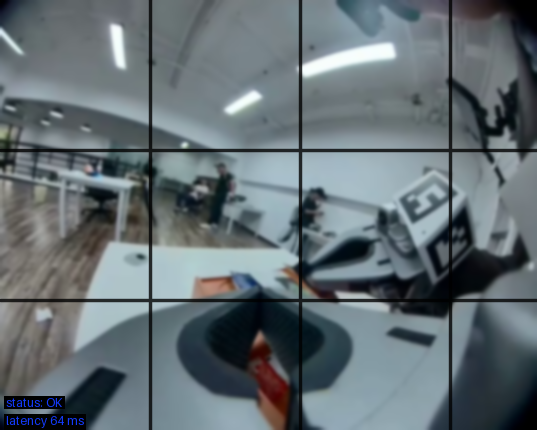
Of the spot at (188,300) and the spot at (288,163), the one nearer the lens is the spot at (188,300).
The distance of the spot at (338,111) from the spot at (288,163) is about 5.3 ft.
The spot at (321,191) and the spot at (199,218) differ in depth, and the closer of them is the spot at (321,191).
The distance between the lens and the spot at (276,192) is 12.0 ft.
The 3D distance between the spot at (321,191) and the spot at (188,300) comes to 8.8 ft.
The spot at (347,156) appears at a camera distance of 8.2 ft.
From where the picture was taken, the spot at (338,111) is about 7.9 ft away.
